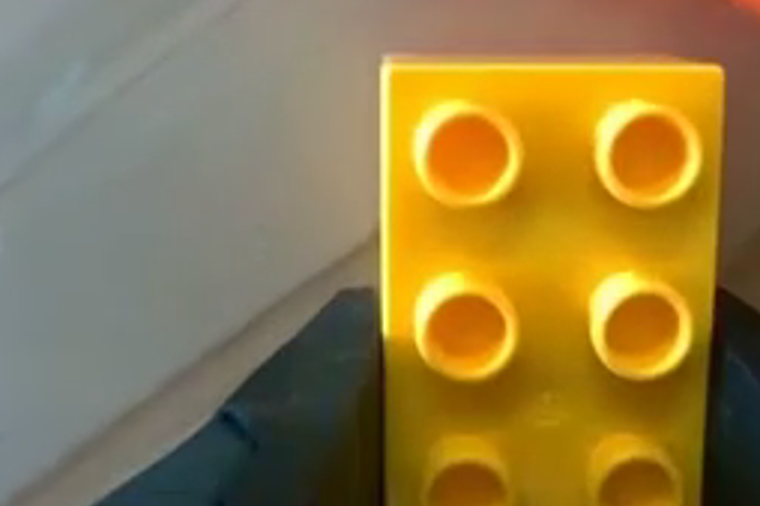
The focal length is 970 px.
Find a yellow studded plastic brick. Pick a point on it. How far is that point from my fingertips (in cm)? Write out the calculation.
Where the fingertips would meet: at (536, 343), depth ≈ 11.0 cm
Yellow studded plastic brick: at (549, 160), depth ≈ 8.5 cm
Forward = object depth − fingertip depth = 8.5 − 11.0 = -2.5 cm
Right of the fingertips ≈ -0.1 cm
Down from the fingertips ≈ -2.0 cm
Distance = √(forward² + right² + down²) = √((-2.5)² + (-0.1)² + (-2.0)²) = 3.2 cm
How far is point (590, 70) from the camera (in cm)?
8.4
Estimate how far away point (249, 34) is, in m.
0.107
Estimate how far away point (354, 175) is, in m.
0.111
